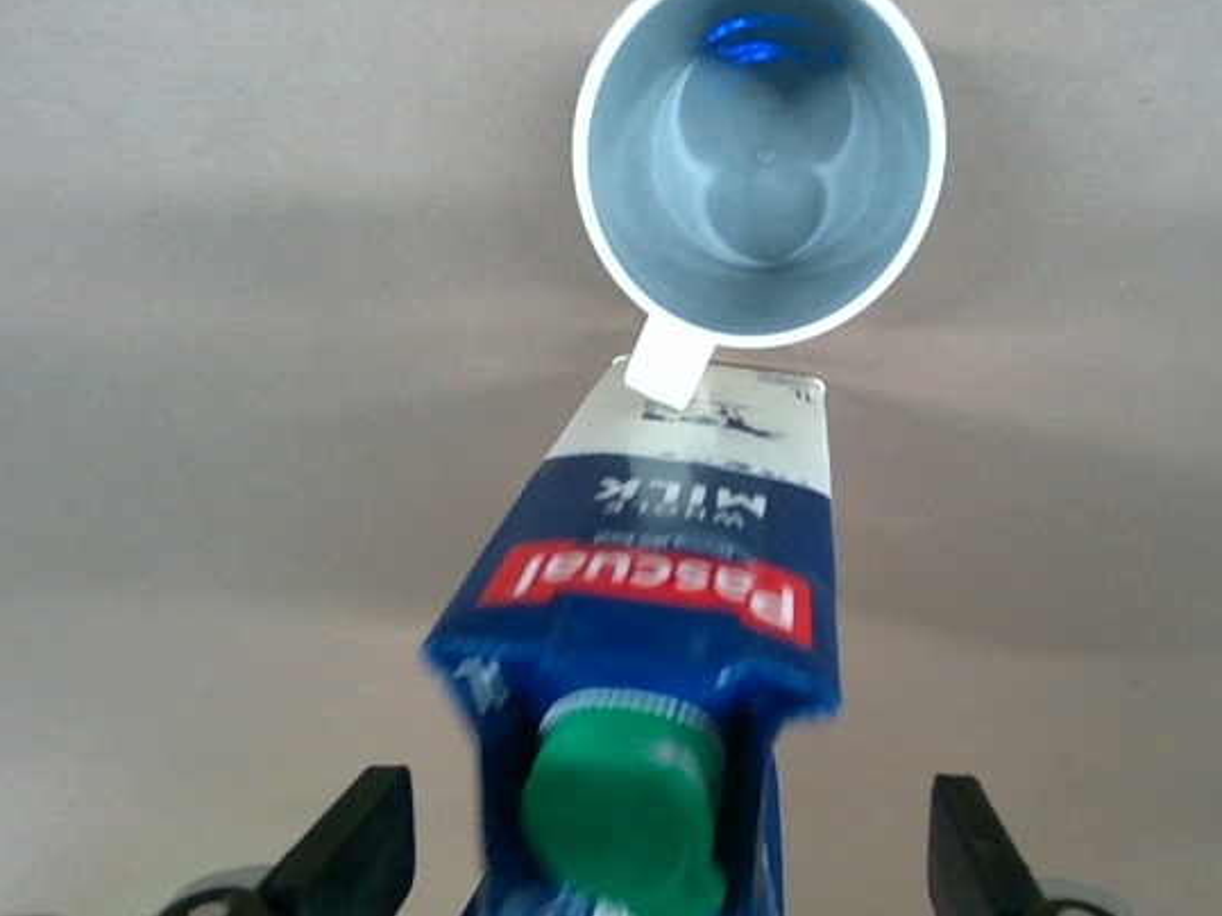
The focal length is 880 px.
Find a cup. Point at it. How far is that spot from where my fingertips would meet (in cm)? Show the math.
Where the fingertips would meet: at (672, 822), depth ≈ 16.4 cm
Cup: at (762, 139), depth ≈ 27.4 cm
Forward = object depth − fingertip depth = 27.4 − 16.4 = 11.0 cm
Right of the fingertips ≈ 2.1 cm
Down from the fingertips ≈ -17.2 cm
Total distance = √(forward² + right² + down²) = √(11.0² + 2.1² + (-17.2)²) = 20.5 cm
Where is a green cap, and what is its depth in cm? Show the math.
Location: (617, 808)
Opposite edges: (623, 690), (623, 903)
Size in the image = 903 − 690 = 213 px
Physical size ≈ 3.3 cm
Depth = focal length × physical size ÷ size in the image = 880 × 3.3 ÷ 213 = 13.6 cm
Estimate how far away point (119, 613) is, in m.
0.364
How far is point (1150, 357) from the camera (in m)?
0.293
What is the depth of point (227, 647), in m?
0.366
